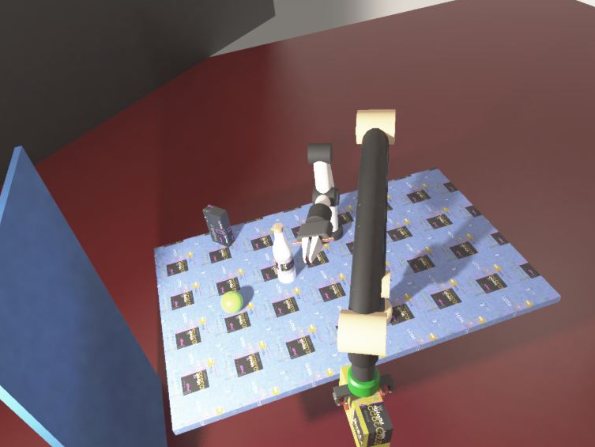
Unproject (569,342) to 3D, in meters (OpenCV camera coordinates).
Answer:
(1.281, 0.563, 2.213)

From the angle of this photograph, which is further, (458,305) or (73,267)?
(73,267)

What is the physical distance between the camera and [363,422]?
95.6 centimetres

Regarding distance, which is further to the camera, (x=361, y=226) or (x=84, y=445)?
(x=84, y=445)

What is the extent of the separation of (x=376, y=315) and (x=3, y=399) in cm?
77.5

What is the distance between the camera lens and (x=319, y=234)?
126.2 cm

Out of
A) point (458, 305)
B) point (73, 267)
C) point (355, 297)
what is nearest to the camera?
point (355, 297)

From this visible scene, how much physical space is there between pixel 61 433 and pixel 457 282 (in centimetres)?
117.8

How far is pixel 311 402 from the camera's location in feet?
7.02

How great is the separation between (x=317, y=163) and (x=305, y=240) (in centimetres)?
24.7

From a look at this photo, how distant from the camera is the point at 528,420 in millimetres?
1973

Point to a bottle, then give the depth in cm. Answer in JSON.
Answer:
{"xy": [283, 255], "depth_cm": 148.1}

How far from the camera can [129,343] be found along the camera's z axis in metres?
1.93

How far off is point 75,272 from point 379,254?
1091 millimetres

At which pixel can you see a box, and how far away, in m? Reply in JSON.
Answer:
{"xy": [368, 421], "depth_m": 0.958}

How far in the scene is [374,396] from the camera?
3.290 ft

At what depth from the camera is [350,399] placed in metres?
1.01

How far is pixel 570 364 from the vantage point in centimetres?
213.4

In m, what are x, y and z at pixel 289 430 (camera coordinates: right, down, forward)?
(-0.034, 0.906, 2.053)
